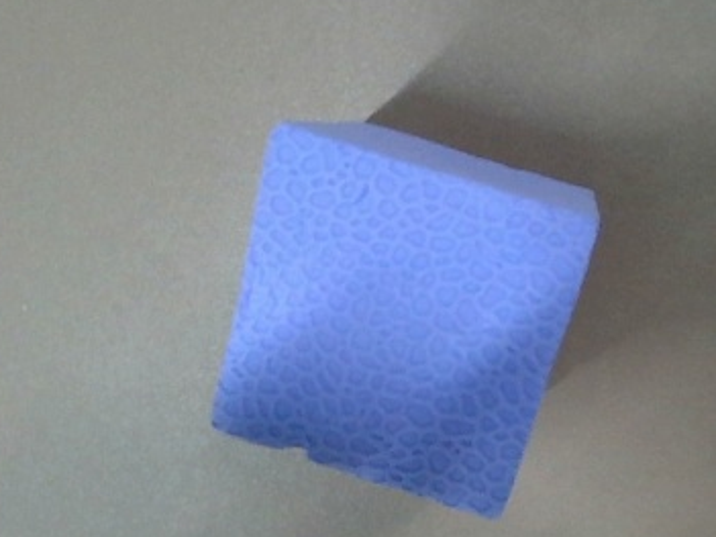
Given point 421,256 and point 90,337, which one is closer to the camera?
point 421,256

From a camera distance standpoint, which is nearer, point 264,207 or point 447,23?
point 264,207

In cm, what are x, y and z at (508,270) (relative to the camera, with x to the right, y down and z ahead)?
(2.6, 0.0, 13.4)

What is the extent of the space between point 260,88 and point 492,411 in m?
0.104

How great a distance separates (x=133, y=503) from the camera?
0.236 meters

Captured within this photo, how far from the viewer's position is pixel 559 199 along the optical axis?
0.477ft

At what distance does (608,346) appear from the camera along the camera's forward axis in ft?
0.629

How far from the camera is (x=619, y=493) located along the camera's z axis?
19.9cm

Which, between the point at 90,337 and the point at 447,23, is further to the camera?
the point at 90,337

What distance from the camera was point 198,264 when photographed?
215mm

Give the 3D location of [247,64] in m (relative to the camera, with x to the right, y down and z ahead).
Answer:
(-0.026, -0.050, 0.201)

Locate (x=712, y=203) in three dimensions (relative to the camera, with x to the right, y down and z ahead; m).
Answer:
(0.084, -0.016, 0.179)

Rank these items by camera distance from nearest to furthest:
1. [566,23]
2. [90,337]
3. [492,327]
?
1. [492,327]
2. [566,23]
3. [90,337]

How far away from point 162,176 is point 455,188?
103mm

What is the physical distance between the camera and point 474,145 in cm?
19.0

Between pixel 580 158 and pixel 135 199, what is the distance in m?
0.115

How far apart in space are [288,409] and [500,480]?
0.042 metres

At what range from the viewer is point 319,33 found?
0.640ft

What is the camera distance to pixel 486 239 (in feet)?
0.442

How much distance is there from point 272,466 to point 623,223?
0.380ft

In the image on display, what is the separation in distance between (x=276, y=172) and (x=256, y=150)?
65 mm

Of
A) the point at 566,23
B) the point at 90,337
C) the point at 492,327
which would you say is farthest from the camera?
the point at 90,337

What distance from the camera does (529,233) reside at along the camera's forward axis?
0.435 ft
